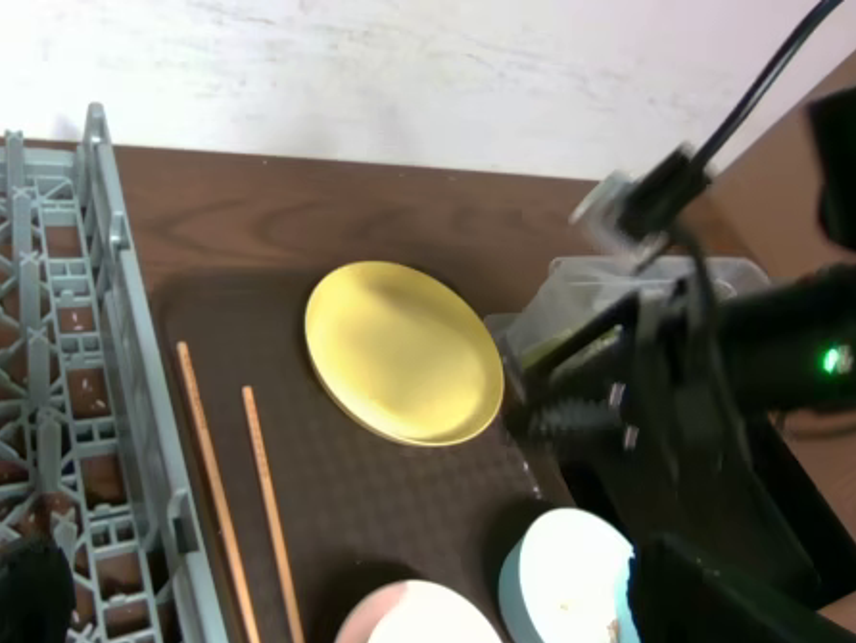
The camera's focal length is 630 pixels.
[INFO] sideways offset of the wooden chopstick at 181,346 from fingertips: Left 4.7 in
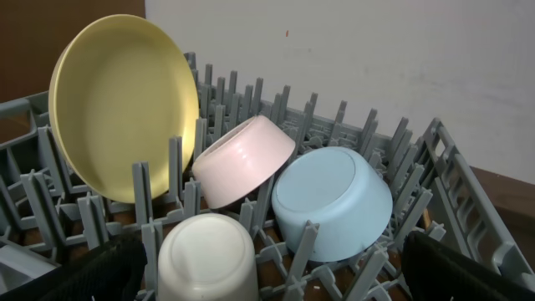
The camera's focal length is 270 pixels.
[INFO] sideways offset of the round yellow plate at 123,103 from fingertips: Left 5.8 in
